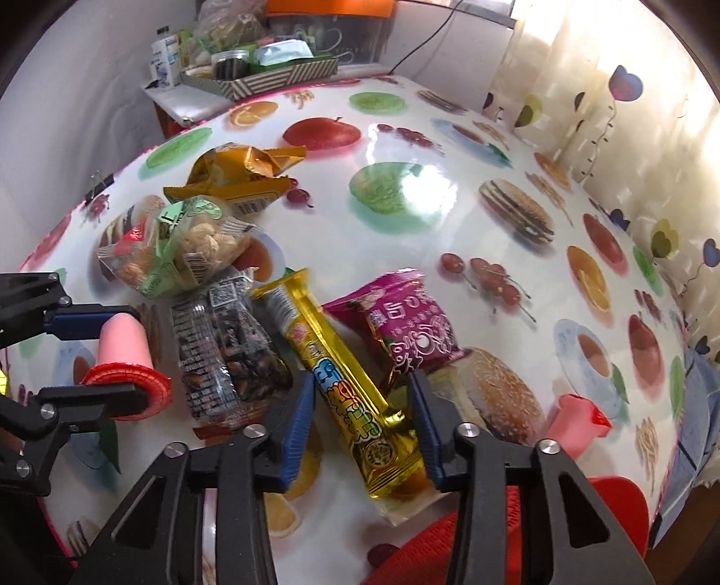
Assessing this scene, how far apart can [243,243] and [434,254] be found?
0.428 feet

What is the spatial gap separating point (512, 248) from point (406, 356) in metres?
0.16

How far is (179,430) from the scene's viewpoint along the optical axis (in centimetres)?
12.2

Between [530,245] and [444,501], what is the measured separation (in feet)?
0.72

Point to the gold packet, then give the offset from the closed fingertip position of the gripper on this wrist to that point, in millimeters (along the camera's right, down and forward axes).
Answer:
(341, 373), offset (-9, -8, -15)

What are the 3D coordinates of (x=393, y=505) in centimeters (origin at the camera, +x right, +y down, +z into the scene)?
(1.7, 9.8, 11.1)

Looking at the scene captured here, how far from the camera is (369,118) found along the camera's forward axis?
290 mm

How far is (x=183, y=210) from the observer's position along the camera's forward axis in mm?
139

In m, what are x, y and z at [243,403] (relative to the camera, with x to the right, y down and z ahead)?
(-0.058, 0.049, 0.124)

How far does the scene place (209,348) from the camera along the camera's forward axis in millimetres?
123

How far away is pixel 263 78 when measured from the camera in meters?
0.32

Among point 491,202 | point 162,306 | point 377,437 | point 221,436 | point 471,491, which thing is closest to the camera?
point 471,491

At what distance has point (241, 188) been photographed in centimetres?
14.3

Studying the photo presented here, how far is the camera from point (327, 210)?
0.20 metres

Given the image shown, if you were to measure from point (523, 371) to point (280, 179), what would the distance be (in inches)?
7.73

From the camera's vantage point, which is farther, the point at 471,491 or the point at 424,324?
the point at 424,324

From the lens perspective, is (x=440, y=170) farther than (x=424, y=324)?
Yes

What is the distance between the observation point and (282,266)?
0.580ft
